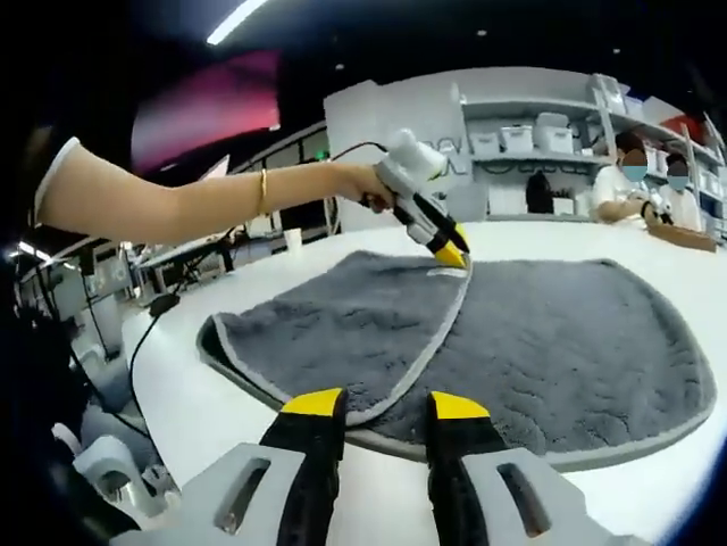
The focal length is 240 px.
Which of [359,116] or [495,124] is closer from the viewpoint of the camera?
[495,124]

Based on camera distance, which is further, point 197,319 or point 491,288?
point 197,319

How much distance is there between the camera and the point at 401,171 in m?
0.28

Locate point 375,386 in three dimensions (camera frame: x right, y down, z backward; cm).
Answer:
(-0.1, 5.9, -13.0)

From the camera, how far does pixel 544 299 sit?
0.20 metres

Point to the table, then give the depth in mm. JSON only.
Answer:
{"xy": [203, 410], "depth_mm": 122}

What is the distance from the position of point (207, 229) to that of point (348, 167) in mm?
213

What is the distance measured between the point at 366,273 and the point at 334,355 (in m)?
0.20

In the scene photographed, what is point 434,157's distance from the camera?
272 millimetres

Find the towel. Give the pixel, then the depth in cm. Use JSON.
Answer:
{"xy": [568, 330], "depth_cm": 14.3}

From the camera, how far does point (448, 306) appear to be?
215 millimetres

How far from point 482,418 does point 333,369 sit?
0.331 ft

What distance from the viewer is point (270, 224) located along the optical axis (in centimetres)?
433.7

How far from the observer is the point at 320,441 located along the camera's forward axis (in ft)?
0.22

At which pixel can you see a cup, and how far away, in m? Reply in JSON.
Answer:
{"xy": [292, 239], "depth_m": 0.925}

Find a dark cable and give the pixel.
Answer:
(148, 330)

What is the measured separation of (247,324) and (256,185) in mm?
190

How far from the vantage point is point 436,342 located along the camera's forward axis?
0.16m

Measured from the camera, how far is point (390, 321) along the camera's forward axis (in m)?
0.20

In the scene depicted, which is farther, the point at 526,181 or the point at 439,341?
the point at 526,181

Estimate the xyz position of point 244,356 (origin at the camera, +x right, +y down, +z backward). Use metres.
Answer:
(-0.107, 0.060, -0.168)
